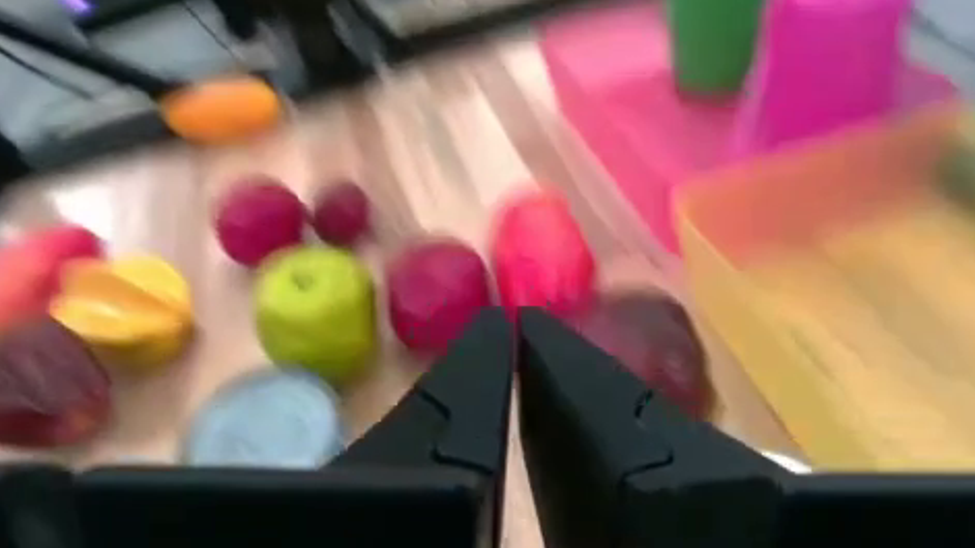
Report fingertip-to-apple at column 315, row 317 range. 277 millimetres
gripper to the dark red fruit at column 30, row 387 move?? left right up down fwd back left by 250 millimetres, down by 168 millimetres and forward by 224 millimetres
